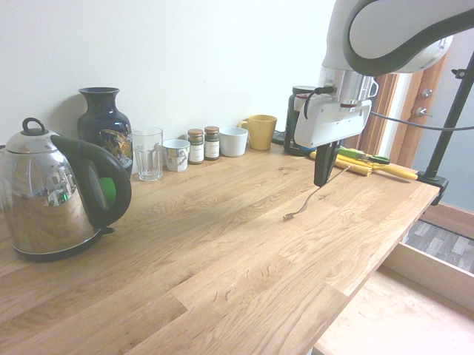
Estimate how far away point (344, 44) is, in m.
0.38
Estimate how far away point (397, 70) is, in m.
0.38
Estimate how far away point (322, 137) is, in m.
0.50
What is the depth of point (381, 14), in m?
0.33
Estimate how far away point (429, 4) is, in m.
0.31
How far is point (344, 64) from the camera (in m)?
0.46
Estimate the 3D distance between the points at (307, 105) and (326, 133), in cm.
7.2
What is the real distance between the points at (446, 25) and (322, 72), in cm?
20.8
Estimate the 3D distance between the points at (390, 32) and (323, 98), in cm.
15.8
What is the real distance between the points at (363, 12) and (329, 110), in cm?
16.1
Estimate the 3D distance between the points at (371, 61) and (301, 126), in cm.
15.0
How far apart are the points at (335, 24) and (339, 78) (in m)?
0.08
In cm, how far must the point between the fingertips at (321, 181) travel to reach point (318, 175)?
1.9
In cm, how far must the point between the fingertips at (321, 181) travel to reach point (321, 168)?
3.6
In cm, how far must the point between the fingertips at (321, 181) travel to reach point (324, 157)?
6.1
